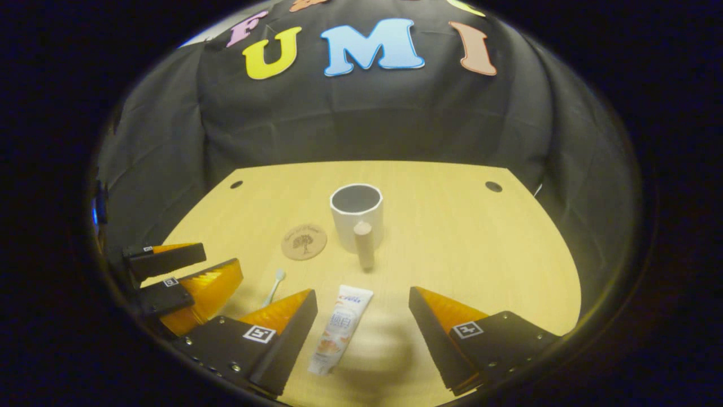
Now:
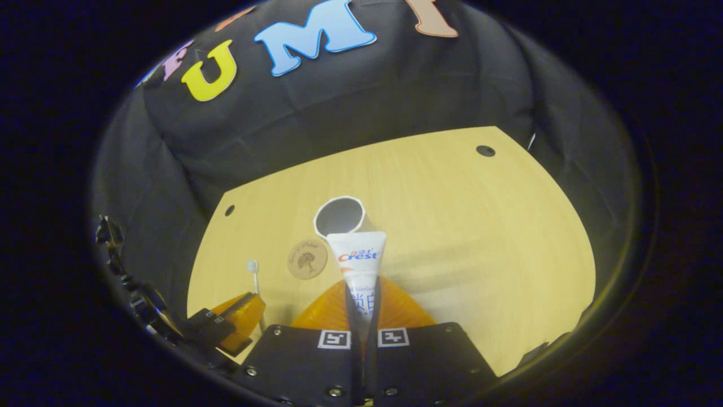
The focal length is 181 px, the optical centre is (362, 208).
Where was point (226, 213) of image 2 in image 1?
[231, 187]
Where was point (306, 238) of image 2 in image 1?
[309, 223]
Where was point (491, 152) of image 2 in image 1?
[499, 189]
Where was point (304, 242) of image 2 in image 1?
[306, 225]
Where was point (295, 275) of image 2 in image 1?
[286, 254]
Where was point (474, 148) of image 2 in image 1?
[484, 183]
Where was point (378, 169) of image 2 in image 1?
[393, 181]
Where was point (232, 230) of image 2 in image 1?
[232, 202]
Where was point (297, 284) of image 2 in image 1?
[284, 264]
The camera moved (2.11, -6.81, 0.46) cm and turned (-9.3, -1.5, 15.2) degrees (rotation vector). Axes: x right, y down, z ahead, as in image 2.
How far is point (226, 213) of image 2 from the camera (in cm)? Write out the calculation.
Match in image 1: (231, 187)
Lens distortion: too large to triangulate
Depth by eye ~ 53.0 cm
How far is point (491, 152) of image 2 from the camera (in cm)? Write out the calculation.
Match in image 1: (499, 189)
Lens distortion: too large to triangulate
Depth by eye ~ 39.6 cm
